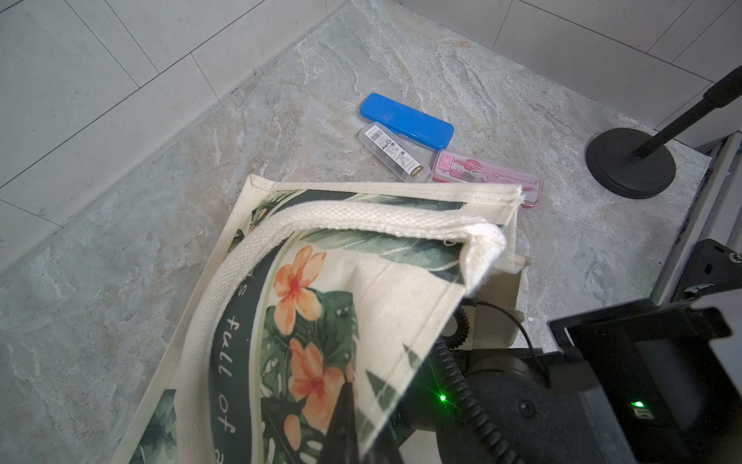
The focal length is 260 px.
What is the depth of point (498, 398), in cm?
11.2
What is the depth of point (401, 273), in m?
0.097
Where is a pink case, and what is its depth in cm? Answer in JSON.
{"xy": [454, 168], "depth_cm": 40.2}
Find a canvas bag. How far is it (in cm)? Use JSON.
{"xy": [331, 298], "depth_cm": 11.1}
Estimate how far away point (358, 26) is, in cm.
53.5
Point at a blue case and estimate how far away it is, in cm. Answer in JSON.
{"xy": [429, 131], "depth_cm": 42.1}
